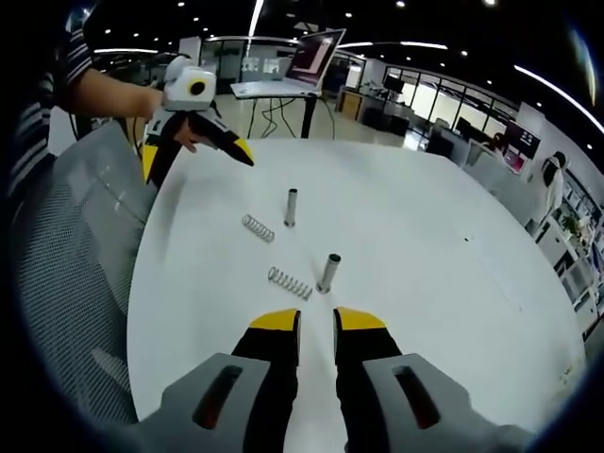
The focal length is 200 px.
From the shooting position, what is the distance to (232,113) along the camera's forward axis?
3197 millimetres

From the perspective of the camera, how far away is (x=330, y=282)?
0.668ft

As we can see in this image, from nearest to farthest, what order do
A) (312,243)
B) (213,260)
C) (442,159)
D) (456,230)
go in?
(213,260) < (312,243) < (456,230) < (442,159)

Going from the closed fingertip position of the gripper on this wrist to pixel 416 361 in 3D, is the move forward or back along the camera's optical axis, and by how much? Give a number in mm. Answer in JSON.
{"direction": "back", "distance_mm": 73}

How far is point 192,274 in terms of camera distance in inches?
7.79

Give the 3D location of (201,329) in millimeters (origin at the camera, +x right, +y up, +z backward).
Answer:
(-106, -104, -154)

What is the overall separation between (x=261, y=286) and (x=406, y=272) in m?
0.19

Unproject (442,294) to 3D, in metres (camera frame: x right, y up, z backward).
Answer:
(0.188, -0.101, -0.226)

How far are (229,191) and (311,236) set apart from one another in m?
0.17

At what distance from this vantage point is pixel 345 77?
179.15 inches

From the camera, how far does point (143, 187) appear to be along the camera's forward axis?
0.890ft

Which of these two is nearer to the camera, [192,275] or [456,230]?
[192,275]

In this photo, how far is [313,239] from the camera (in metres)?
0.27

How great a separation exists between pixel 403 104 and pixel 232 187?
19.070 feet

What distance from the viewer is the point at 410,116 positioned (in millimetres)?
4407

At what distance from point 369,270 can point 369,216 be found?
0.12 meters

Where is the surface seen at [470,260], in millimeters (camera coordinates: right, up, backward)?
(309, -72, -288)

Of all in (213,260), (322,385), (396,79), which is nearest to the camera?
(322,385)

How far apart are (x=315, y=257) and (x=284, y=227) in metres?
0.07

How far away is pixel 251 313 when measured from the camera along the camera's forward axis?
18.0 centimetres

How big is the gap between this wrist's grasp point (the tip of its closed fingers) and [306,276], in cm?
10.0

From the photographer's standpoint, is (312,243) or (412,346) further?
(312,243)

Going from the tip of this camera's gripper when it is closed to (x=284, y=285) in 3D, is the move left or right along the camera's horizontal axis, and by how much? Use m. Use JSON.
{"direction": "left", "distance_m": 0.032}

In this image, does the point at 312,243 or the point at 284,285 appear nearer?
the point at 284,285

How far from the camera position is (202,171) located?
0.37 m

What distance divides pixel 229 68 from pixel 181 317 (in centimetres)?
587.7

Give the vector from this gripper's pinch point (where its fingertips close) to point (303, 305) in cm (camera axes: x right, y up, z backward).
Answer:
(-1.1, -2.4, -7.2)
